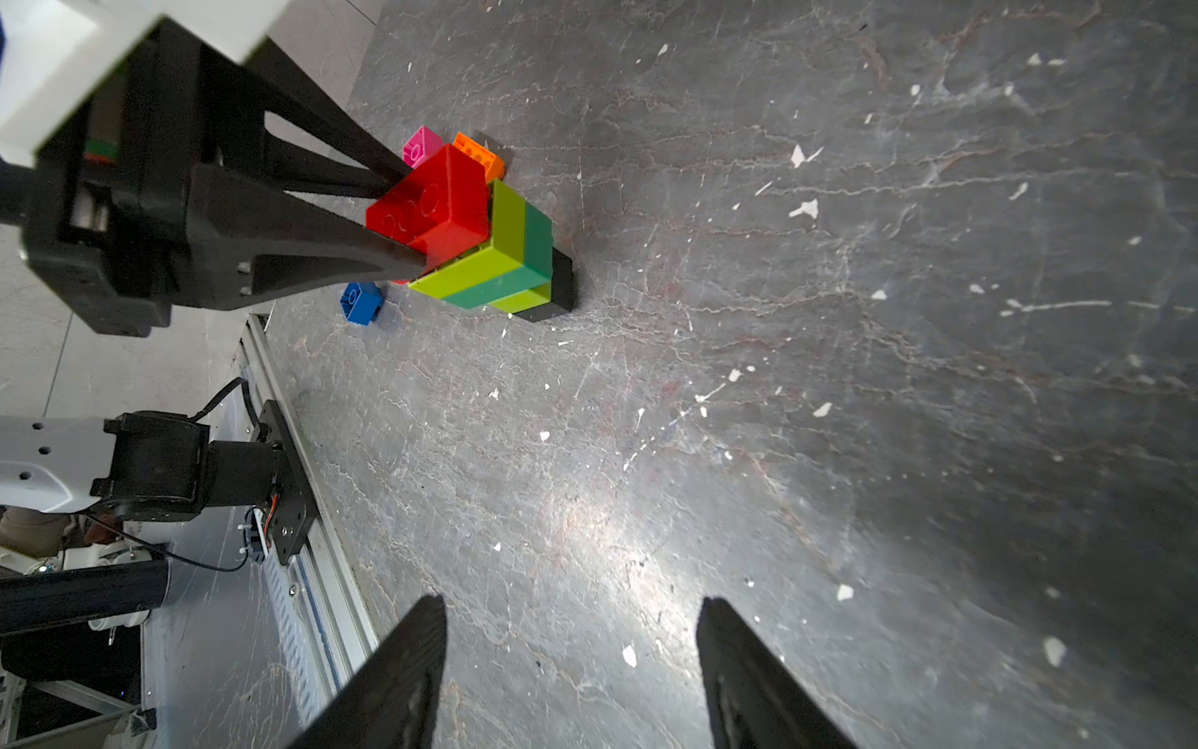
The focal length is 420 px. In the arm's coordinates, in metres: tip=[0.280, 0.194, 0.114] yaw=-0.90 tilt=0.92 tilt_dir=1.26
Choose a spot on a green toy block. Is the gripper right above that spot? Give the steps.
Green toy block: at (498, 260)
Where the gripper would land: (727, 560)
Offset right in the picture ≈ -0.064 m
Offset up in the picture ≈ 0.116 m
Picture right, in the arm's axes = (cos(yaw), sin(yaw)) = (cos(-0.90), sin(-0.90)) = (0.622, -0.783)
Picture up, in the arm's axes = (-sin(yaw), cos(yaw)) = (0.783, 0.622)
Move = offset right × picture right + offset up × picture up = -0.064 × (0.622, -0.783) + 0.116 × (0.783, 0.622) = (0.051, 0.122) m
Goal = tip + move = (0.280, 0.194) + (0.051, 0.122) = (0.331, 0.316) m
Length of the move = √(0.051² + 0.122²) = 0.132 m
Lined up (within 0.02 m)? 0.132 ≥ 0.02, so no
